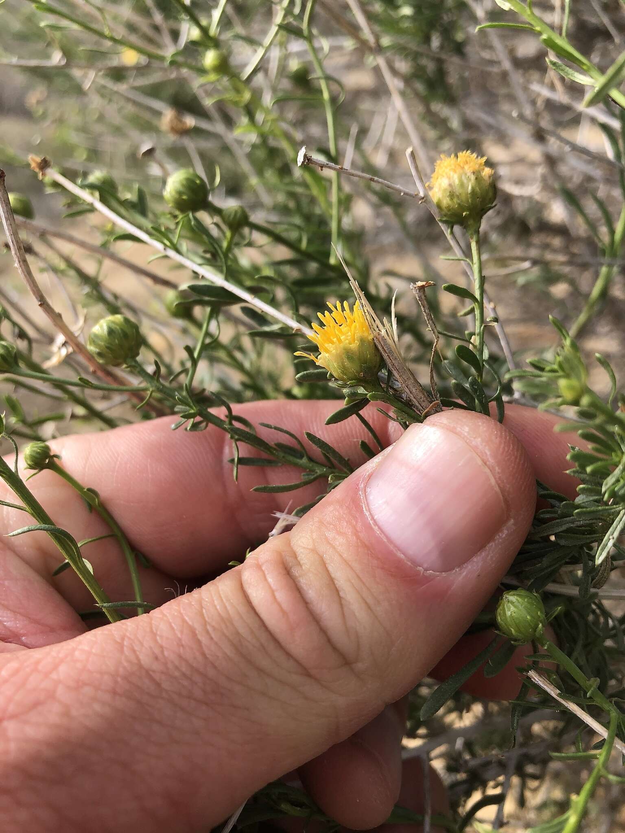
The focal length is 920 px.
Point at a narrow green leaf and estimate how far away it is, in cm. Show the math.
Position in the image: (455, 682)
Edge pixels: (420, 716), (498, 639)
Size in pixels = sqrt((498 - 420)^2 + (716 - 639)^2) = 110 px
Actual size ≈ 1.4 cm
Depth = focal length * actual size / size in pixels = 920 * 1.4 / 110 = 11.7 cm
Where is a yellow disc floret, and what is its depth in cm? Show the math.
Position in the image: (345, 345)
Edge pixels: (327, 304), (362, 380)
Size in pixels = sqrt((362 - 327)^2 + (380 - 304)^2) = 84 px
Actual size ≈ 1.1 cm
Depth = focal length * actual size / size in pixels = 920 * 1.1 / 84 = 12.0 cm
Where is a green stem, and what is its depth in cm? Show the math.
Position in the image: (225, 425)
Edge pixels: (127, 365), (326, 476)
Size in pixels = sqrt((326 - 127)^2 + (476 - 365)^2) = 228 px
Actual size ≈ 3.5 cm
Depth = focal length * actual size / size in pixels = 920 * 3.5 / 228 = 14.1 cm
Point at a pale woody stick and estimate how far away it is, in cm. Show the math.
Position in the image: (166, 249)
Edge pixels: (31, 159), (308, 334)
Size in pixels = sqrt((308 - 31)^2 + (334 - 159)^2) = 328 px
Actual size ≈ 5.1 cm
Depth = focal length * actual size / size in pixels = 920 * 5.1 / 328 = 14.3 cm
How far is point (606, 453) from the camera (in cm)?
10.5
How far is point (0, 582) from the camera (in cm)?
14.0
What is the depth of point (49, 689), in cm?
11.4
